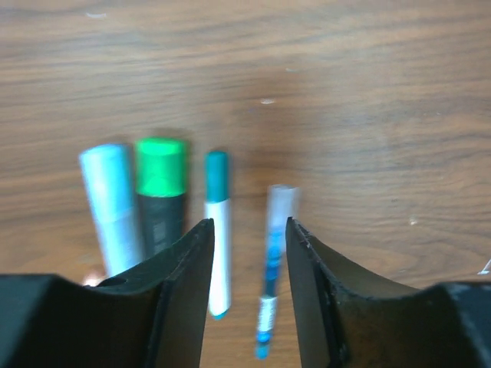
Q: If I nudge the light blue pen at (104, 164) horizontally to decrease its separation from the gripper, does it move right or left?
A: right
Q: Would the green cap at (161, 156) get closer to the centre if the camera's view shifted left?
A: yes
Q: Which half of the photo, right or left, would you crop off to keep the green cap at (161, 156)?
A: right
